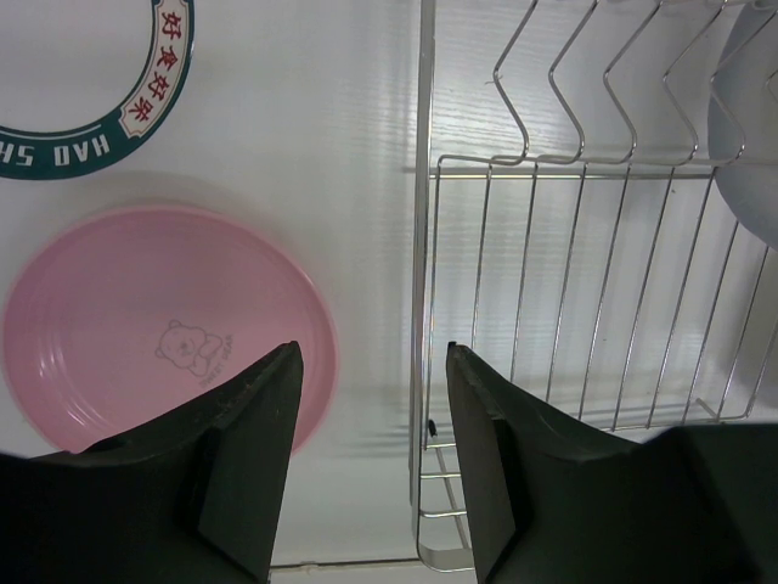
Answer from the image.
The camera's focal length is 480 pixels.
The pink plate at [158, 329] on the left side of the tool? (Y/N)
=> Y
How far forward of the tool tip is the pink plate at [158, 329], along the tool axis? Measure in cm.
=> 9.8cm
